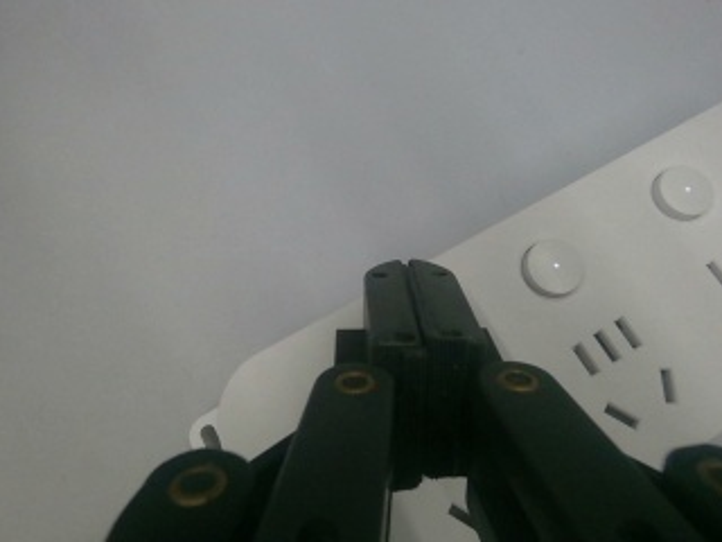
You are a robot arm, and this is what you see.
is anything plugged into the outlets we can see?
No, the visible outlets are all empty.
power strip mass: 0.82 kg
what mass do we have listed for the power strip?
0.82 kg
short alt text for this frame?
Black gripper over a white power strip
In this picture, how far from the camera is the strip located at (666, 306) (millimeters)? Number only.
122
From this vantage point, how far off is the surface at (260, 296) (millimeters)? Number only.
151
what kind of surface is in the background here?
It's a plain, smooth, light grey surface.
Answer this for the image: the surface at (436, 301) closer to the camera than the surface at (127, 315)? (Y/N)
Y.
36 mm — is the surface at (524, 414) closer than that to the camera? (Y/N)
N.
